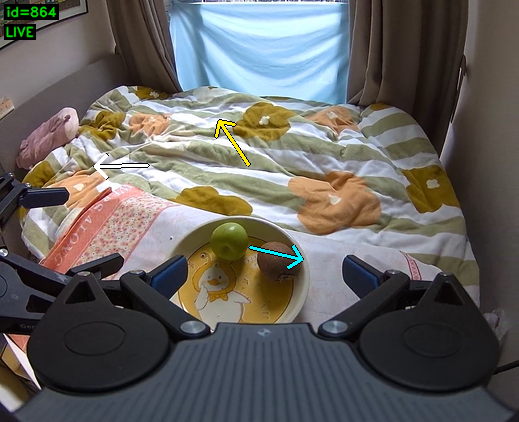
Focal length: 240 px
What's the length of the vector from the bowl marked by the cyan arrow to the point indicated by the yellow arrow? 87.5 centimetres
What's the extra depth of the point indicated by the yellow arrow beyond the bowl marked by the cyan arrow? 72.2 centimetres
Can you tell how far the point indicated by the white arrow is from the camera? 88.9 centimetres
